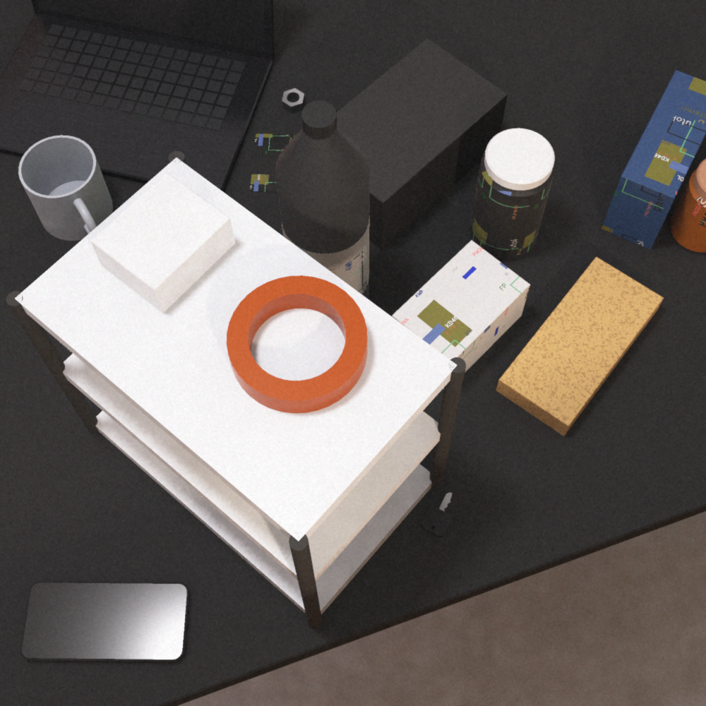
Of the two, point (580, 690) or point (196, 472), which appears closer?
point (196, 472)

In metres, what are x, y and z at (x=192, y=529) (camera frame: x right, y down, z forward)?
(-0.163, 0.179, 1.042)

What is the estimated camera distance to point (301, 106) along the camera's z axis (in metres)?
1.273

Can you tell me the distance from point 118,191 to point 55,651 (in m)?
0.538

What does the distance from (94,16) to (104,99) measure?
0.129 meters

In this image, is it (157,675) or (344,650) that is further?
(344,650)

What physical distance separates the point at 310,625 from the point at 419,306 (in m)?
0.340

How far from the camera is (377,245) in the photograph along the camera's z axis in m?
1.187

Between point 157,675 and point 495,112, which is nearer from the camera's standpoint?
point 157,675

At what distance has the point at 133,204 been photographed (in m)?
0.836

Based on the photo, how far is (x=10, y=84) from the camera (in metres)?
1.289

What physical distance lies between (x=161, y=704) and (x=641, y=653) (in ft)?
3.551

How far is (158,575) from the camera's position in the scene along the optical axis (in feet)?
3.351

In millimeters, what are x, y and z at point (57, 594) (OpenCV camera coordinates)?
(-289, 237, 1006)

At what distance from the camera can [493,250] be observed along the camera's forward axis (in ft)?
3.811

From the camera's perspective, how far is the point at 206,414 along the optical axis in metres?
0.795

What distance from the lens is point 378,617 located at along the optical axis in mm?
1001
